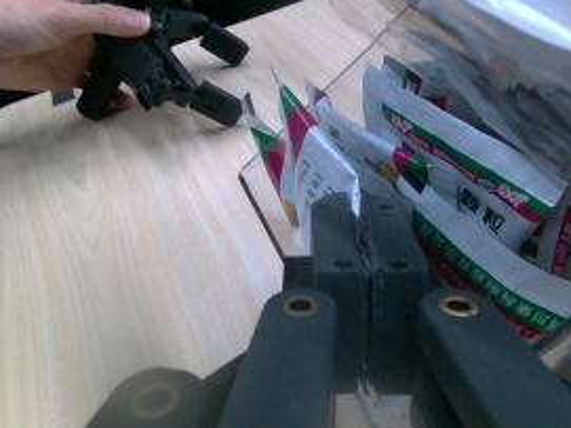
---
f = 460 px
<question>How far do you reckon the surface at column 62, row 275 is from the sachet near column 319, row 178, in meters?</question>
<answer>~0.219m</answer>
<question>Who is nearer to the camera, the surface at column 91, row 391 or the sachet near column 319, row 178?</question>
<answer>the sachet near column 319, row 178</answer>
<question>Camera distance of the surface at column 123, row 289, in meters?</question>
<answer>~0.270m</answer>
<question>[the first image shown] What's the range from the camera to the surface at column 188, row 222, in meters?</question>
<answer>~0.296m</answer>
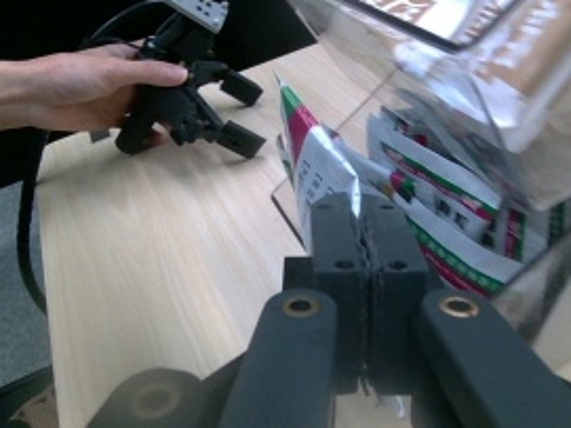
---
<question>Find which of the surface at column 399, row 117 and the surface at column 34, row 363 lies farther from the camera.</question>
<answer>the surface at column 34, row 363</answer>
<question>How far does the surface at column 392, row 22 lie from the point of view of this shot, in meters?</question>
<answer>~0.138m</answer>
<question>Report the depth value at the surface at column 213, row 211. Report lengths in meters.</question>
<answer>~0.377m</answer>
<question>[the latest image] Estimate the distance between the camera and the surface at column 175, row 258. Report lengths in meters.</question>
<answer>~0.348m</answer>
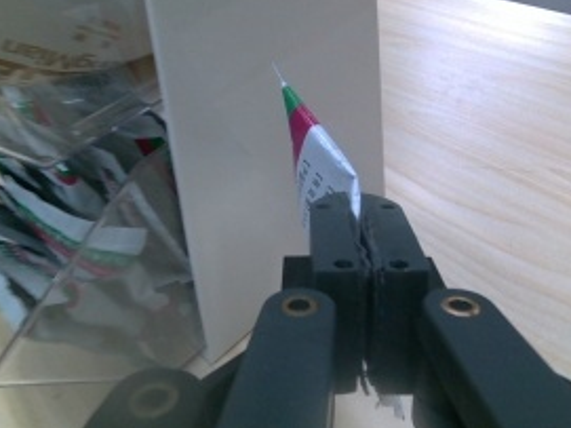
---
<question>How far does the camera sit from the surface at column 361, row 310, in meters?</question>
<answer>~0.080m</answer>
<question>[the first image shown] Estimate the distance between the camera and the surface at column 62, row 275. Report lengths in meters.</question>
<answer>~0.287m</answer>
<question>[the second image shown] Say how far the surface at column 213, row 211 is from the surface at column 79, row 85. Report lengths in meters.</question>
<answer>~0.145m</answer>
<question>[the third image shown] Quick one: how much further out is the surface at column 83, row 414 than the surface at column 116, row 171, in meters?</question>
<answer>~0.064m</answer>
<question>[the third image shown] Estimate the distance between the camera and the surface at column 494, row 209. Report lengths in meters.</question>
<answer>~0.250m</answer>
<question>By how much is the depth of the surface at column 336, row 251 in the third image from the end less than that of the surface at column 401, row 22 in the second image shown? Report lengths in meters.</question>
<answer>0.053m</answer>
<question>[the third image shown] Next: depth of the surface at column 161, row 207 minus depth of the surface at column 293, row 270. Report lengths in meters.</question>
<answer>~0.074m</answer>
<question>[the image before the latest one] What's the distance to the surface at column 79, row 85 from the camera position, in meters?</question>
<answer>~0.367m</answer>
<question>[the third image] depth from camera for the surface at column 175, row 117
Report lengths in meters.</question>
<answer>~0.142m</answer>
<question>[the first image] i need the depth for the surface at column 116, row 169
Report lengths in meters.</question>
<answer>~0.348m</answer>
